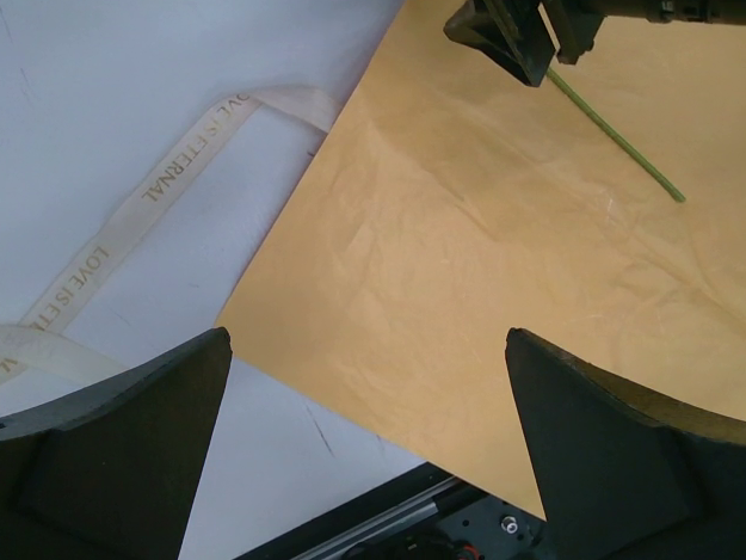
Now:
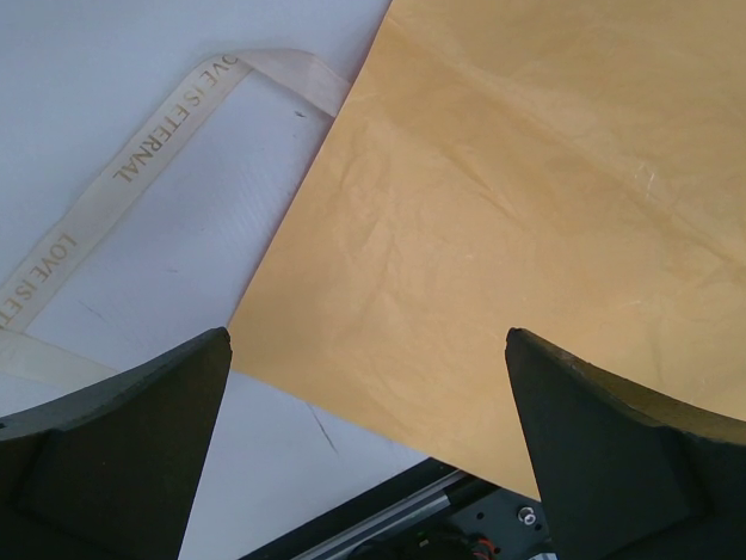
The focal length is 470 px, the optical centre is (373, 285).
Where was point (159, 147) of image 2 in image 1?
[181, 171]
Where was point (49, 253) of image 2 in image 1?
[85, 264]
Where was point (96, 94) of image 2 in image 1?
[130, 127]
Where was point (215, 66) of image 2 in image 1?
[230, 102]
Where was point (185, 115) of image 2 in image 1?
[204, 143]
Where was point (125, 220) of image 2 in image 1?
[152, 235]
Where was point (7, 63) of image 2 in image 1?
[59, 103]
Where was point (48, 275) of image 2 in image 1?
[84, 283]
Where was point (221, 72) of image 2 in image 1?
[235, 107]
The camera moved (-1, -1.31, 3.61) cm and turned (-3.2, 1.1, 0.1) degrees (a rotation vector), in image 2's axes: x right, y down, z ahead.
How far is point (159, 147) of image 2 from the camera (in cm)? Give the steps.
Same point in image 1: (181, 171)
Lens distortion: small
Corrected for the turn = (181, 171) rotated by (3.2, -1.1, -0.1) degrees = (167, 142)
Shift in x = 167 - 159 = 8 px, too small to triangulate
Depth by eye ≈ 28.1 cm
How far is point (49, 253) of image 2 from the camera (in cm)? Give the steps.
Same point in image 1: (85, 264)
Lens distortion: small
Corrected for the turn = (85, 264) rotated by (3.2, -1.1, -0.1) degrees = (71, 238)
Shift in x = 71 - 49 = 22 px
Pixels from centre = 71 - 373 = -302 px
Depth = (focal length · move right - pixels from centre · move ahead) / shift = (470 · (-1) - (-302) · 3.61) / 22 = (-470 - (-1090.22)) / 22 = 620.22 / 22 = 28.2 cm
